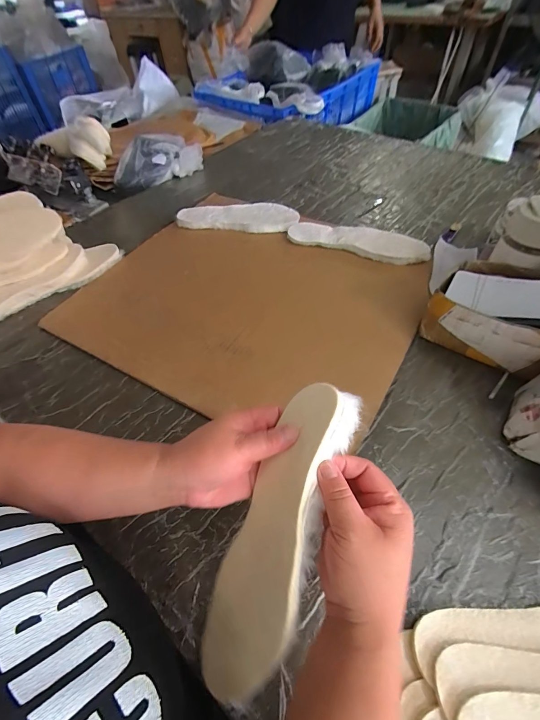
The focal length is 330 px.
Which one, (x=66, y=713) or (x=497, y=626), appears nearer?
(x=66, y=713)

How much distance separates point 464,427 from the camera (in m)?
0.454

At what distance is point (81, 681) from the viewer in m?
0.174

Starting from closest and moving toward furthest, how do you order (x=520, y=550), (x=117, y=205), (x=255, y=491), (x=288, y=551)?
(x=288, y=551) < (x=255, y=491) < (x=520, y=550) < (x=117, y=205)

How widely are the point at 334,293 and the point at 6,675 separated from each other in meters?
0.604

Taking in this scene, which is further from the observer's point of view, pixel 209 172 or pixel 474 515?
pixel 209 172

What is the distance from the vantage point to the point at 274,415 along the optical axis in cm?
30.6

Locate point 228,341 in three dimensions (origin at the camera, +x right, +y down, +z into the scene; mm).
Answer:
(-73, -25, 557)

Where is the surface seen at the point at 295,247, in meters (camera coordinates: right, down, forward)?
(0.049, -0.227, 0.715)

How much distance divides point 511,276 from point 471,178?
0.480 m

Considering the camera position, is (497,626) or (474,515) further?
(474,515)

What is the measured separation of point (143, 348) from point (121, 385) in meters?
0.077

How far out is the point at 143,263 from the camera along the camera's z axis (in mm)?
701

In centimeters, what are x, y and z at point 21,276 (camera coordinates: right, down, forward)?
(-47.9, -15.5, 62.3)

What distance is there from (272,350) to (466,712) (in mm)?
451

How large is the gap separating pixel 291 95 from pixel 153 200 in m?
0.765

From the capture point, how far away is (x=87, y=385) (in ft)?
1.679

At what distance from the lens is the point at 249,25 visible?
1536 millimetres

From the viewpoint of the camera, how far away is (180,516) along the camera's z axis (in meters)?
0.378

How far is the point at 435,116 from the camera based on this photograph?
56.36 inches

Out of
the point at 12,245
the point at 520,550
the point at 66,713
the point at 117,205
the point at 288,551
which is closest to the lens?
the point at 66,713

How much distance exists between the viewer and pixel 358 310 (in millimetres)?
602

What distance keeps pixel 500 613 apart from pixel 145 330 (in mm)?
593
